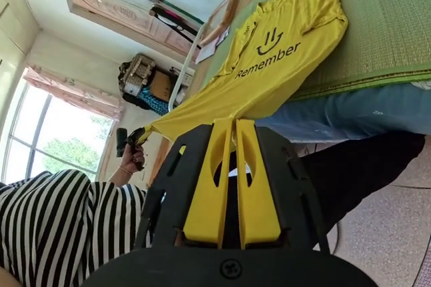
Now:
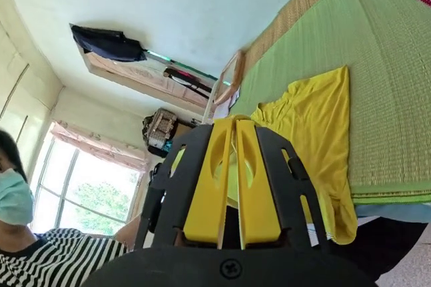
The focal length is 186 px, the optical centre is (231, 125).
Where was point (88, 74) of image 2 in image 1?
[69, 15]
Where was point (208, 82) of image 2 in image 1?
[194, 25]
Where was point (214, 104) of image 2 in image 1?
[198, 48]
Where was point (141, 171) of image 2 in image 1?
[114, 119]
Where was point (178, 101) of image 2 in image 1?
[160, 47]
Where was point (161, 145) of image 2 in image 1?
[137, 92]
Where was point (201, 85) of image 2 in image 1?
[187, 27]
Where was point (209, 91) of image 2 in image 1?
[194, 34]
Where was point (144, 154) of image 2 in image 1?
[119, 101]
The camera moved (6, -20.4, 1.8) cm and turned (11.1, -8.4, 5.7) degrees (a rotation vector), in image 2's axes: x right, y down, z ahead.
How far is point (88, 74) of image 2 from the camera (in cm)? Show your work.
Match in image 1: (69, 15)
Lens distortion: too large to triangulate
Estimated depth ~ 270.3 cm
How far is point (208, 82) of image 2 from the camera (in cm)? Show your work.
Match in image 1: (194, 25)
Lens distortion: too large to triangulate
Estimated depth ~ 211.1 cm
